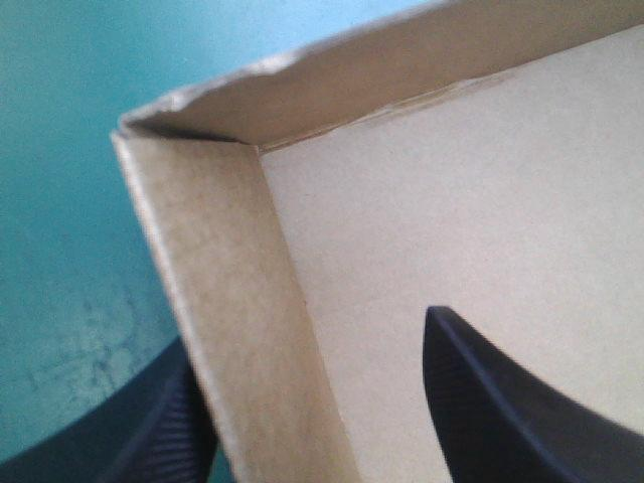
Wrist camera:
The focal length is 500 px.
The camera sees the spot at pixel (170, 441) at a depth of 8 cm.
